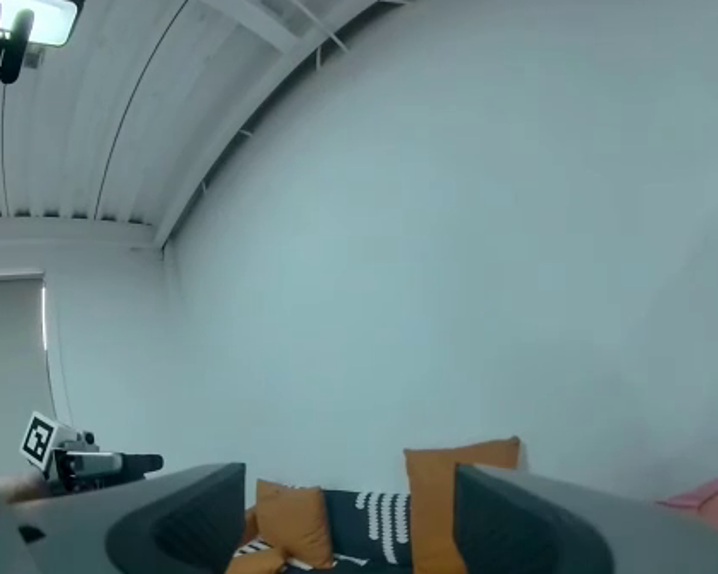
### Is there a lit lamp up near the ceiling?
Yes, there is a bright light at the upper left.

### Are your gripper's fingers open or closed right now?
They are open, with a gap between them.

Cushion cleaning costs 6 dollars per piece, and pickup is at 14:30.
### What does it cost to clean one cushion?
6 dollars

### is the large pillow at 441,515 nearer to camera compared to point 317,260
Yes

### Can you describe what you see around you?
I'm looking at a large, plain white wall under a pale ceiling with beams and a light at the upper left. Orange-brown and dark patterned cushions sit along the bottom, partly hidden by my gripper's fingers. On the left there is a device carrying a black-and-white square marker.

